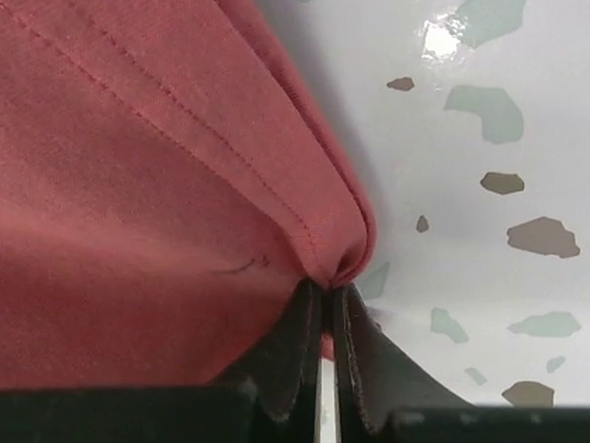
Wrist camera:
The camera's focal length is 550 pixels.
The spot at pixel (559,152) lies at roughly 11.8 cm from the camera.
The spot at pixel (252,2) is at a depth of 9.9 cm.
The spot at pixel (163,222) appears at a camera distance of 12.4 cm.
In the comparison between the spot at pixel (514,308) and the spot at pixel (256,30), the closer to the camera is the spot at pixel (256,30).
